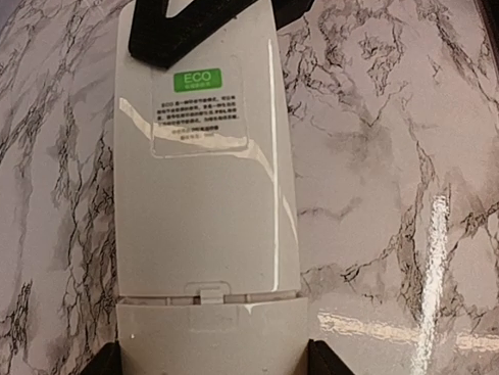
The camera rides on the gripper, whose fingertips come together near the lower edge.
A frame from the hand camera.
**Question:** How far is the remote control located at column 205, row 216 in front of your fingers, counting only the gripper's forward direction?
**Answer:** ~1.8 cm

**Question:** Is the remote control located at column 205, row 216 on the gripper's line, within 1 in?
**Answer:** no

